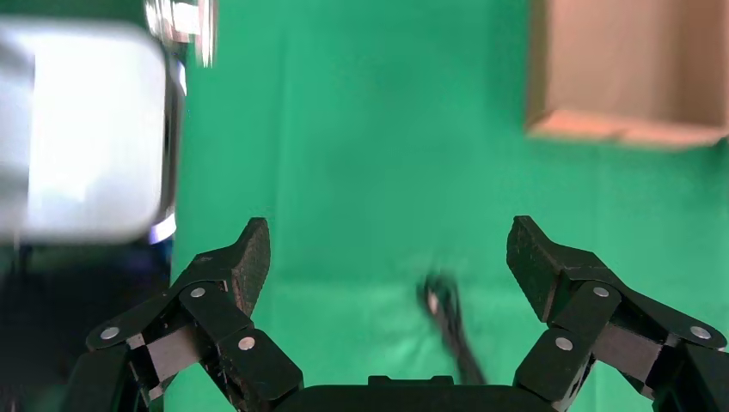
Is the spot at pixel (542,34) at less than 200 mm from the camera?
No
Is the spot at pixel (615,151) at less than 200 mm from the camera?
No
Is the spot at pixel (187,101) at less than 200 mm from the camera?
No
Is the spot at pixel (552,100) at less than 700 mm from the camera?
Yes
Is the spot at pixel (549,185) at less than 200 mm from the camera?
No
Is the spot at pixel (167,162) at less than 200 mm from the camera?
No
